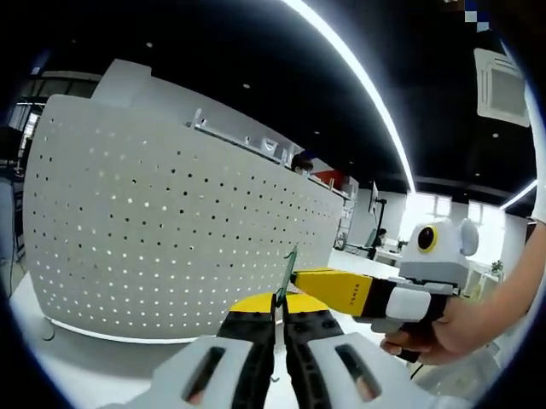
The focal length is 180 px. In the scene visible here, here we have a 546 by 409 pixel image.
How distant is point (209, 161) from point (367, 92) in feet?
7.136

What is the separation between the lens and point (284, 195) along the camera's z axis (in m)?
0.351

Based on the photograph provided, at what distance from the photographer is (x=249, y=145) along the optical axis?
8.062 ft

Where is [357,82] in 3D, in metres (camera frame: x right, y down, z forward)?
(1.041, -1.624, 1.718)

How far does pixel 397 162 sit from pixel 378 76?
251.5 centimetres

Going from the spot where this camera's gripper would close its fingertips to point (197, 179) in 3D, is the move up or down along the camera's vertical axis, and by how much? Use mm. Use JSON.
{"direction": "up", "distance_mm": 92}

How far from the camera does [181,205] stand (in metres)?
0.228

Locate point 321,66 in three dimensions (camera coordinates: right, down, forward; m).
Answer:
(0.549, -1.718, 1.632)

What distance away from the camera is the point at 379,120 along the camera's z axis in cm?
234.2

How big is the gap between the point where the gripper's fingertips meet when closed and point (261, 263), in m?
0.225

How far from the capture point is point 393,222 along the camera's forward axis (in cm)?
454.9

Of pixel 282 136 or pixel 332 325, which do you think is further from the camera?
pixel 282 136

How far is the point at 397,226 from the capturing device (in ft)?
14.620

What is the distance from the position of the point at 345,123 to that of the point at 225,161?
3.085m

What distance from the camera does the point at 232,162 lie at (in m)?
0.269

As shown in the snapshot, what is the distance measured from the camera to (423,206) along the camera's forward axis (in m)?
4.116

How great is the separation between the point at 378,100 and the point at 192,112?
260.3cm

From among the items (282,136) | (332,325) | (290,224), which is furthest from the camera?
(282,136)

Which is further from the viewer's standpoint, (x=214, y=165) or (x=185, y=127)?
(x=214, y=165)

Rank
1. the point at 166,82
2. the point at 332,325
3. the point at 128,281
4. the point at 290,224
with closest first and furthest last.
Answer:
the point at 332,325 → the point at 128,281 → the point at 290,224 → the point at 166,82

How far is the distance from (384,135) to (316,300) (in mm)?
3538

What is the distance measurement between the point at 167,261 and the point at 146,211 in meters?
0.079

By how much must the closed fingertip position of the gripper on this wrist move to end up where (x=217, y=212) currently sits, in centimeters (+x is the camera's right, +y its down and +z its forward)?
(-8.7, -4.5, 14.2)

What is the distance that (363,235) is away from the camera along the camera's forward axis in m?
4.652

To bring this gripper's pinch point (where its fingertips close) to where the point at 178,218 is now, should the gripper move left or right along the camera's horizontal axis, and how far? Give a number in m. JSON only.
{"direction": "left", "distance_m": 0.134}

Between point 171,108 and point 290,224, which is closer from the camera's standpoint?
point 290,224

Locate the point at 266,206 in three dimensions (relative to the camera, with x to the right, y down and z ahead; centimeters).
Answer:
(-1.7, -0.4, 32.6)
